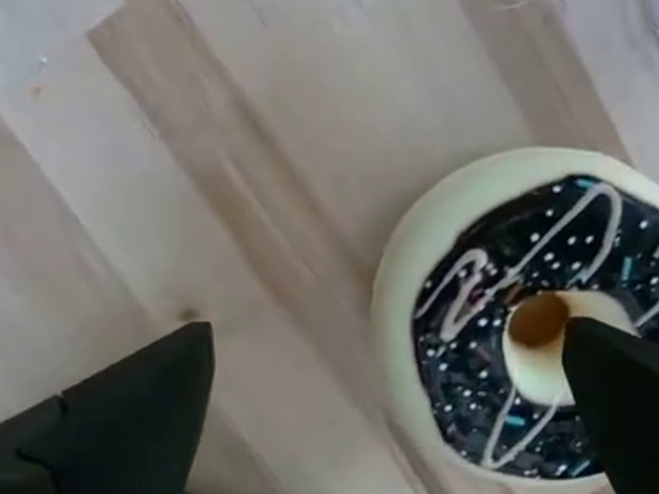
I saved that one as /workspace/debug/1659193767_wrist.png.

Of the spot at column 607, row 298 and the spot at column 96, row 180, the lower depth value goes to the spot at column 607, row 298.
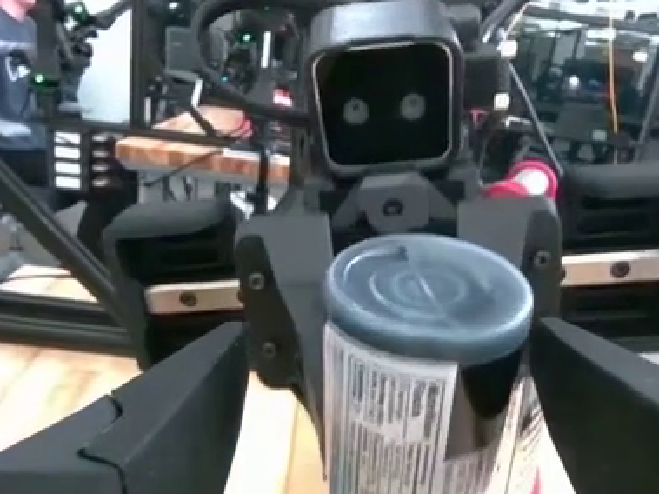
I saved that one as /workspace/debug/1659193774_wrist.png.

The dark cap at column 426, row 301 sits 8 centimetres from the camera.
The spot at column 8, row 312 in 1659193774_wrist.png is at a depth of 59 centimetres.
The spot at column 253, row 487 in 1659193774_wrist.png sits 42 centimetres from the camera.
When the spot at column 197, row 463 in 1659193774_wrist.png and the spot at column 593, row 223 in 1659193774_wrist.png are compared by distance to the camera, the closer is the spot at column 197, row 463 in 1659193774_wrist.png.
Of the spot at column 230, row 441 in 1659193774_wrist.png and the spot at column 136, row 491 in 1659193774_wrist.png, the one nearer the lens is the spot at column 136, row 491 in 1659193774_wrist.png.
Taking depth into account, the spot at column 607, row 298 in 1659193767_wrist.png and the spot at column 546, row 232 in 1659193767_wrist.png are 2 centimetres apart.
